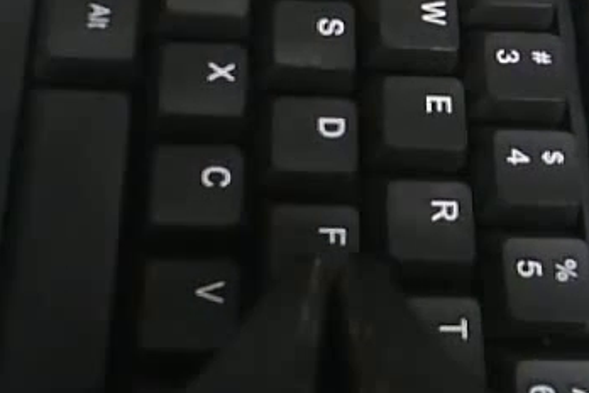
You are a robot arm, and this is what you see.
Centering the tool tip on the keyboard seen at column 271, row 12 calls for a sideways translation of 0.010 meters left.
The up/down offset of the keyboard from the tool axis, in the end effector's frame, is 0.040 meters up.
The forward offset of the keyboard from the gripper's fingertips along the gripper's pointing direction is 0.046 meters.
